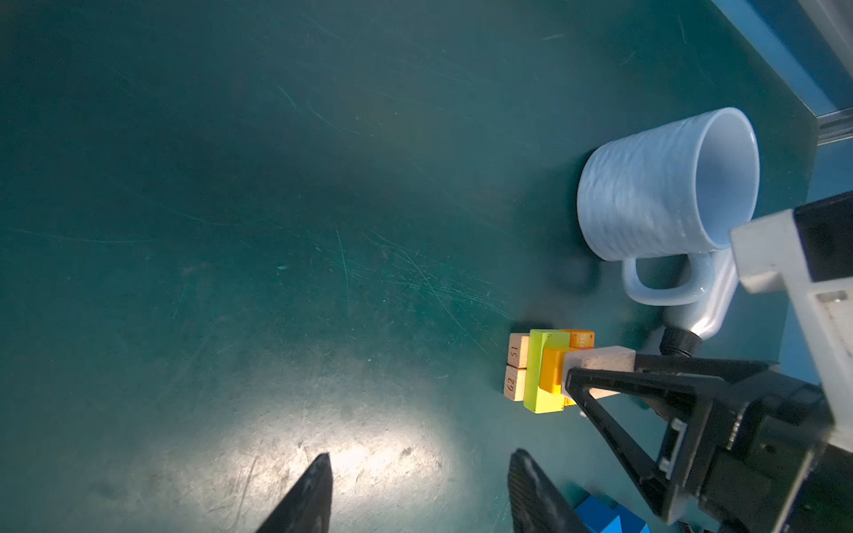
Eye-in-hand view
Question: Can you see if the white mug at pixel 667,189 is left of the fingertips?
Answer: nope

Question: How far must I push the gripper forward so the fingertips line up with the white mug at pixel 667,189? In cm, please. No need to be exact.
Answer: Something like 15 cm.

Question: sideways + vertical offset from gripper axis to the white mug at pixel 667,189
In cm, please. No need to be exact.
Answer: Move the gripper 17 cm right and 6 cm up.

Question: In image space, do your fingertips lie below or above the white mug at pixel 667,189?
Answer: In the image, the fingertips are below the white mug at pixel 667,189.

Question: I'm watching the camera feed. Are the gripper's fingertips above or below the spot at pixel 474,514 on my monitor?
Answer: The gripper's fingertips appear above the spot at pixel 474,514 in the photo.

